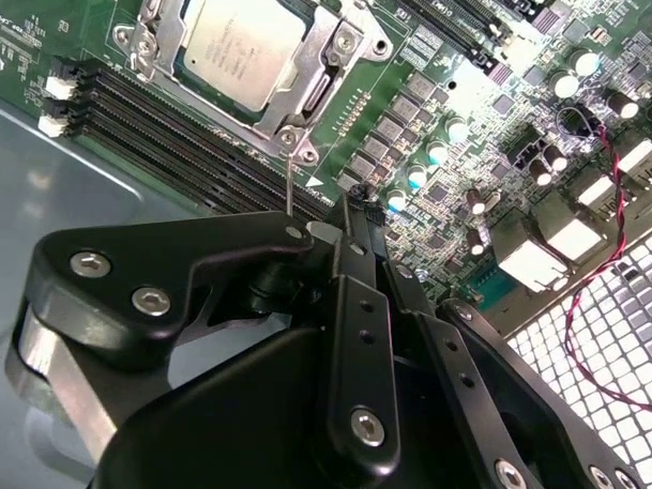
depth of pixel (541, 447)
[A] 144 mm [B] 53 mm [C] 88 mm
C
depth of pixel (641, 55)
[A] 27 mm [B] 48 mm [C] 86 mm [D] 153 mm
D
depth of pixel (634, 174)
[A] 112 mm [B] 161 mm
B
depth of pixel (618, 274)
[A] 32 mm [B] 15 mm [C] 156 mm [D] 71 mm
C
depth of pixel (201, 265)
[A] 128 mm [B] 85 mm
B
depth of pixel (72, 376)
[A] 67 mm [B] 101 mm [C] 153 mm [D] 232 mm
A
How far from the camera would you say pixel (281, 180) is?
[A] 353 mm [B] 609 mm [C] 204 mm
C
